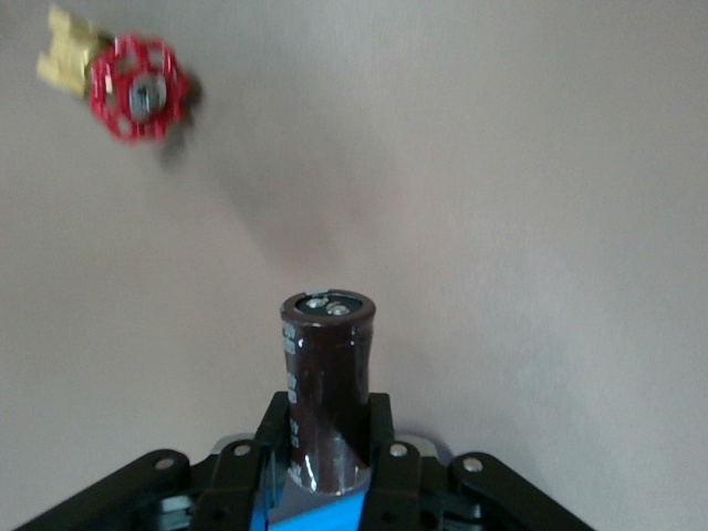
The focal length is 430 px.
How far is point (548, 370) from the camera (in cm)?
25.6
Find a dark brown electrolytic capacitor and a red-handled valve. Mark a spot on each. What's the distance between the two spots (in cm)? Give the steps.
Dark brown electrolytic capacitor: pixel (328, 375), depth ≈ 12.4 cm
Red-handled valve: pixel (137, 89), depth ≈ 20.1 cm
Gap across the image ≈ 15.0 cm
Depth gap = 20.1 - 12.4 = 7.7 cm
Total distance = √(gap across the image² + depth gap²) = √(15.0² + 7.7²) = 16.9 cm
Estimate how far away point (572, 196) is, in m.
0.228
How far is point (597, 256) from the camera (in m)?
0.235
